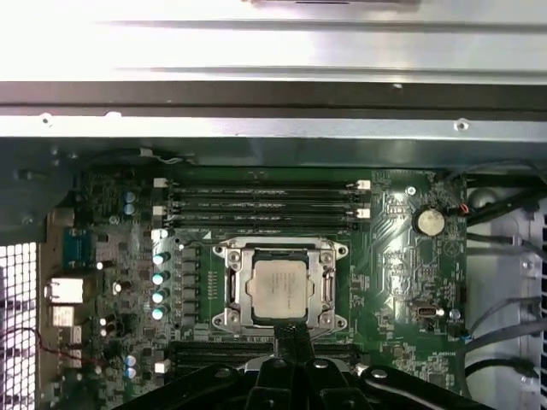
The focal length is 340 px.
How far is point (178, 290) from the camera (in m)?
0.260
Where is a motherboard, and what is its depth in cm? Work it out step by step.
Position in the image: (186, 258)
Edges: (50, 289), (464, 277)
Size in the image = sqrt((464 - 50)**2 + (289 - 277)**2) = 414 px
Real size ~ 30.3 cm
Distance from the camera = focal length * real size / size in the image = 340 * 30.3 / 414 = 24.9 cm
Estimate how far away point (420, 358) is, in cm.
25.9
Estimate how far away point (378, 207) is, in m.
0.259
